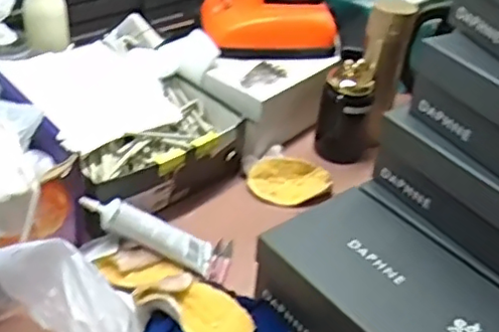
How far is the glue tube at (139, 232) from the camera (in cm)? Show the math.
Edge pixels: (79, 199), (214, 260)
Actual size ≈ 18.0 cm
Size in the image = sqrt((214 - 79)^2 + (260 - 199)^2) = 148 px
Focal length ≈ 630 px
Depth = focal length * actual size / size in the image = 630 * 18.0 / 148 = 76.6 cm
